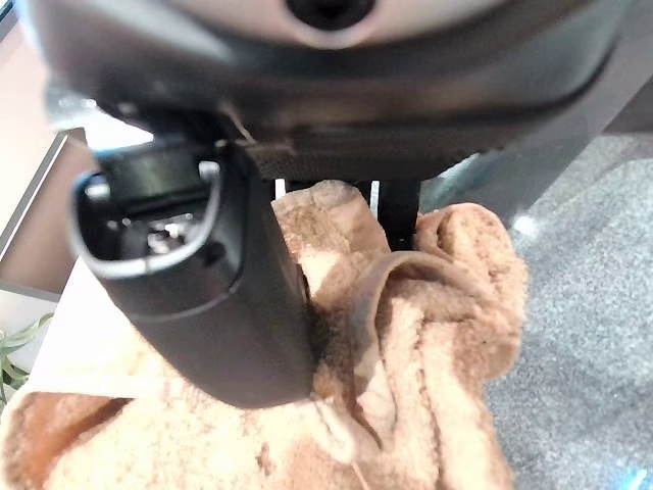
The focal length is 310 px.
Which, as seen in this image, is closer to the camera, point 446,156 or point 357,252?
point 446,156

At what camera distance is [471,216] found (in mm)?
105

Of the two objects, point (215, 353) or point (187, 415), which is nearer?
point (215, 353)

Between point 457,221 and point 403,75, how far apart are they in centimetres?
6.8

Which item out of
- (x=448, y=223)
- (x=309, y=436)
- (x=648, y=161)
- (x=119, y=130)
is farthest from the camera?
(x=648, y=161)

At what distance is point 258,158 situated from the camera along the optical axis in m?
0.07

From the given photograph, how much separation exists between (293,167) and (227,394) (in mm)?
57

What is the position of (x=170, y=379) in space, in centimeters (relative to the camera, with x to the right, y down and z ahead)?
(-4.4, 3.6, 9.0)

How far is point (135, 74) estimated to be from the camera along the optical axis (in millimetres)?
48

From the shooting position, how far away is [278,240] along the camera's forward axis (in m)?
0.07

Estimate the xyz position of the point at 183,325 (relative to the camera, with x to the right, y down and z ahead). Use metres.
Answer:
(-0.027, 0.014, 0.061)

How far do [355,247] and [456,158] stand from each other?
0.04 meters

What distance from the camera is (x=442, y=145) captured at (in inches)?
2.41

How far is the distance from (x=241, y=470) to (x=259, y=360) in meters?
0.04

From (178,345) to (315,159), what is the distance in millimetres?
49

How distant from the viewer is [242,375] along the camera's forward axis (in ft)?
0.24

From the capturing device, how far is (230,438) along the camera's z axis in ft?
0.29

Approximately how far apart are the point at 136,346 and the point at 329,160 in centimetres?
7.9

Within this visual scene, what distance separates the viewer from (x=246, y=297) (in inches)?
2.43

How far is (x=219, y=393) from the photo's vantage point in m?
0.07

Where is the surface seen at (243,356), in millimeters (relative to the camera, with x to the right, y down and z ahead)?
(-18, 23, 70)

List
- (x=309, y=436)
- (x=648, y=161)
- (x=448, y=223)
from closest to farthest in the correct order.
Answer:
(x=309, y=436) → (x=448, y=223) → (x=648, y=161)

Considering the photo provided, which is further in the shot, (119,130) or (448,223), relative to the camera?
(448,223)
